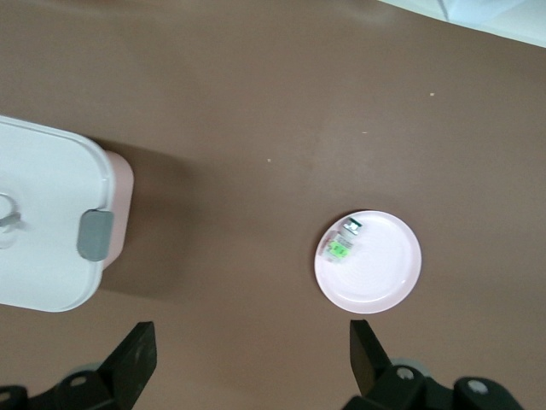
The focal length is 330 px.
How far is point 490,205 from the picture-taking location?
0.577 metres

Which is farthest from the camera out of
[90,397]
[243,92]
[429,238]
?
[429,238]

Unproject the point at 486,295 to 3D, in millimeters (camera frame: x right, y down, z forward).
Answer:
(388, 163, 599)

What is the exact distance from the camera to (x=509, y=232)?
584 millimetres

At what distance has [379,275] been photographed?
590 mm

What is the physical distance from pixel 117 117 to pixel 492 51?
0.635 meters

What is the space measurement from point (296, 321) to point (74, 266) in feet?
1.221

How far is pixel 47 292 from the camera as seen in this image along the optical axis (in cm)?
42.9

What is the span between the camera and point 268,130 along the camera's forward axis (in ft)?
1.826

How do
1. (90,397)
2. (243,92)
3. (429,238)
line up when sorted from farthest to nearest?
(429,238)
(243,92)
(90,397)

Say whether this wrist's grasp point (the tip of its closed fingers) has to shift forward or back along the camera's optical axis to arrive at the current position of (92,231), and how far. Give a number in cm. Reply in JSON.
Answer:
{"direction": "forward", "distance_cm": 24.9}

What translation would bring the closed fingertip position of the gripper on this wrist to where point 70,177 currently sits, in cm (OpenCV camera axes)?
(-24.2, -9.6, 24.1)

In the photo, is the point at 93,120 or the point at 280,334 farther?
the point at 280,334

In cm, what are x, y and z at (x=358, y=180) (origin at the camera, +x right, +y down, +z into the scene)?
(14.5, -4.4, 57.0)

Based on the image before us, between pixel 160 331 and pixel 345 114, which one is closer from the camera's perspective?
pixel 345 114

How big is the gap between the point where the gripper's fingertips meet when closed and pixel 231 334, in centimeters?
47.9

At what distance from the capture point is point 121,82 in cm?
54.4

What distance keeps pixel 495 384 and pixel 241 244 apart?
0.503 metres

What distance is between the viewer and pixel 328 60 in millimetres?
542

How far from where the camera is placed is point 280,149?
0.561m

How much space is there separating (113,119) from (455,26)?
1.921 feet

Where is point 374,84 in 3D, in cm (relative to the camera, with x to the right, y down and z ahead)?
(16.7, -20.4, 54.8)

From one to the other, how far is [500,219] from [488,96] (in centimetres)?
21.3

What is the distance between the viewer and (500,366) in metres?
0.619

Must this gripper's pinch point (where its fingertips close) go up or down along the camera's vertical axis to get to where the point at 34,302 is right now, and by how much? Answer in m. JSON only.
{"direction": "down", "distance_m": 0.068}

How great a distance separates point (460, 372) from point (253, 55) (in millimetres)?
688
